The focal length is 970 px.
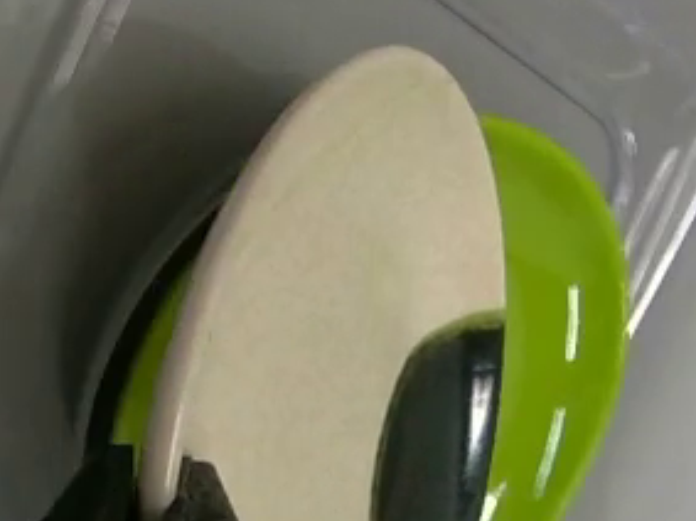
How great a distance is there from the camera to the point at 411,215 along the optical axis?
19.8cm

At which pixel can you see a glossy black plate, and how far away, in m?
[438, 465], 0.224 m

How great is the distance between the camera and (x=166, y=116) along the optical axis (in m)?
0.220

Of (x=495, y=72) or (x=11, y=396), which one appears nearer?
(x=11, y=396)

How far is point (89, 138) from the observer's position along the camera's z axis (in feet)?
0.689

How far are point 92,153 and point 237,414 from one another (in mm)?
78

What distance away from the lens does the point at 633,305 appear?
343mm

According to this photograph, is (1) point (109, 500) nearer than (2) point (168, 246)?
Yes

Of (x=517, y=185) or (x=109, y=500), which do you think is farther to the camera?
(x=517, y=185)

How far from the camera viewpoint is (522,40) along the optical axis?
11.03 inches

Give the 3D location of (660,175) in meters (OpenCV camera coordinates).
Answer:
(0.098, -0.026, 0.332)

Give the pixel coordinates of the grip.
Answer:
[138,497]

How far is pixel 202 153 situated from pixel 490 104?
0.089 m

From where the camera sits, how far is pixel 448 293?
0.216 metres

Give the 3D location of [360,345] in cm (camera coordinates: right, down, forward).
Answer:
(0.2, 1.7, 19.8)

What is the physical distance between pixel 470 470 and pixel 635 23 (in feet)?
0.490

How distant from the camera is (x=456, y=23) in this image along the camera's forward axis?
26.5cm

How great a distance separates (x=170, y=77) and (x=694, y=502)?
11.51 inches

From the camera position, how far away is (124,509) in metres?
0.111

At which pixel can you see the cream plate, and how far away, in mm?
(328, 335), 186 mm
